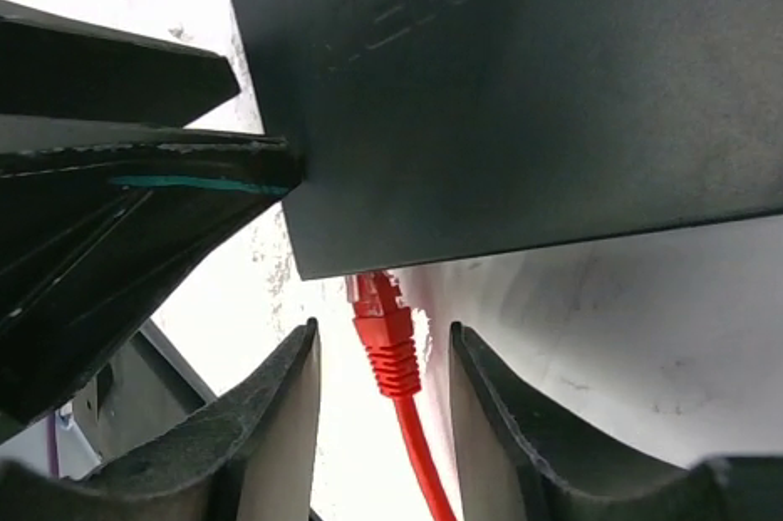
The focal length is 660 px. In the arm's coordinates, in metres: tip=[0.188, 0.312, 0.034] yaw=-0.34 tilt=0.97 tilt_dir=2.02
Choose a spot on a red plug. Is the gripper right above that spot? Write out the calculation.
Red plug: at (379, 322)
Spot straight below the gripper: (451, 316)
Gap right in the image ≈ -0.009 m
Gap up in the image ≈ 0.000 m
Image right, in the arm's axes = (cos(yaw), sin(yaw)) = (cos(-0.34), sin(-0.34)) = (0.943, -0.333)
Image up, in the arm's axes = (-sin(yaw), cos(yaw)) = (0.333, 0.943)
Move = gap right * image right + gap up * image up = -0.009 * (0.943, -0.333) + 0.000 * (0.333, 0.943) = (-0.008, 0.003) m
Goal = tip + move = (0.188, 0.312) + (-0.008, 0.003) = (0.180, 0.315) m
Distance to move = sqrt((-0.008)^2 + 0.003^2) = 0.009 m
Lined up (within 0.02 m)? 0.009 < 0.02, so yes
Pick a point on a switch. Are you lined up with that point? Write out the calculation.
Switch: at (614, 64)
Spot straight below the gripper: (451, 316)
Gap right in the image ≈ 0.053 m
Gap up in the image ≈ 0.059 m
Image right, in the arm's axes = (cos(yaw), sin(yaw)) = (cos(-0.34), sin(-0.34)) = (0.943, -0.333)
Image up, in the arm's axes = (-sin(yaw), cos(yaw)) = (0.333, 0.943)
Move = gap right * image right + gap up * image up = 0.053 * (0.943, -0.333) + 0.059 * (0.333, 0.943) = (0.070, 0.038) m
Goal = tip + move = (0.188, 0.312) + (0.070, 0.038) = (0.258, 0.350) m
Distance to move = sqrt(0.070^2 + 0.038^2) = 0.080 m
Lined up (within 0.02 m)? 0.080 >= 0.02, so no
